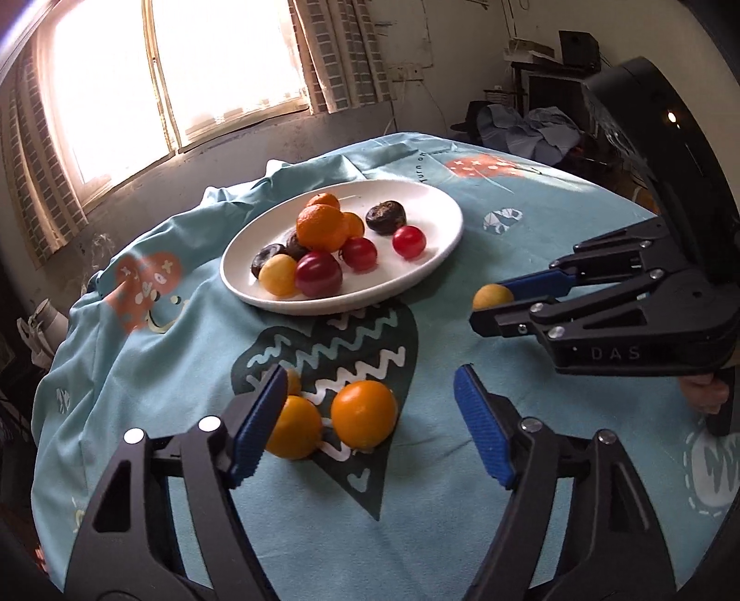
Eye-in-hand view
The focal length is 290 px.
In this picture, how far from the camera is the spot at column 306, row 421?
Approx. 13.7 cm
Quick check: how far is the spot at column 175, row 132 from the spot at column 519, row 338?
Approx. 113.7 cm
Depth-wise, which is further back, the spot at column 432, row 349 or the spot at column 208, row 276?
The spot at column 208, row 276
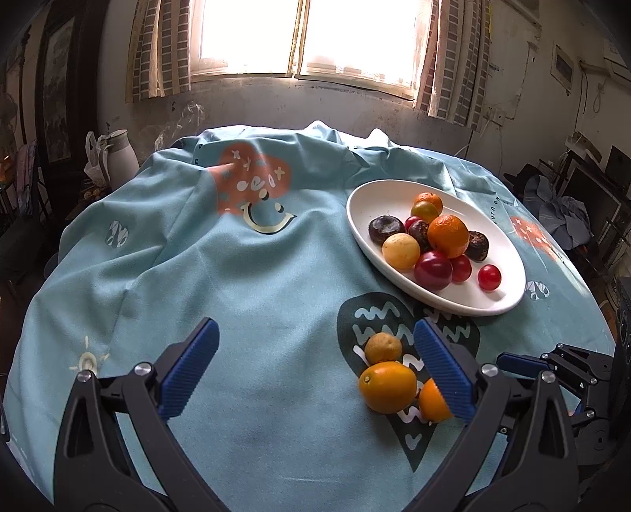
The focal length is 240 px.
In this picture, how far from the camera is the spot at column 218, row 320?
Approx. 17.8 cm
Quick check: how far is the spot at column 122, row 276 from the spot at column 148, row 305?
Approx. 4.4 cm
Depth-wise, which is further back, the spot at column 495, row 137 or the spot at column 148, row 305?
The spot at column 495, row 137
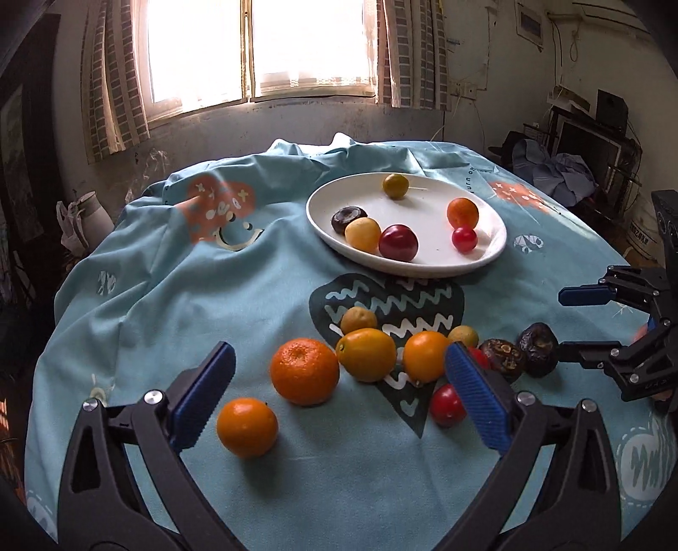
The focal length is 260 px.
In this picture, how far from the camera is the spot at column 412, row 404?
Approx. 16.0 cm
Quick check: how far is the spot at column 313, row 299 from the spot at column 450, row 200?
Approx. 28.1 cm
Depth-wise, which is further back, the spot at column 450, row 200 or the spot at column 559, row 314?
The spot at column 450, row 200
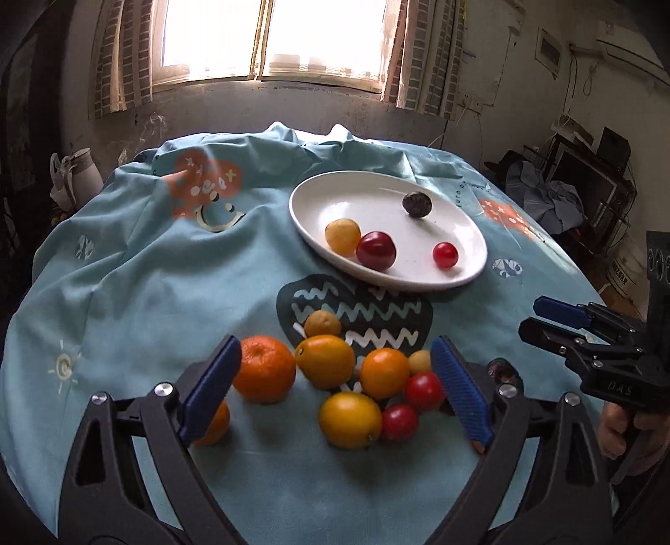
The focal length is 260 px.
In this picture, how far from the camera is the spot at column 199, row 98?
Approx. 80.9 cm
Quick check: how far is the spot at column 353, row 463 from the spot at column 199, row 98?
Approx. 122.8 cm
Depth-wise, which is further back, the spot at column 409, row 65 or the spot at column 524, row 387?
The spot at column 409, row 65
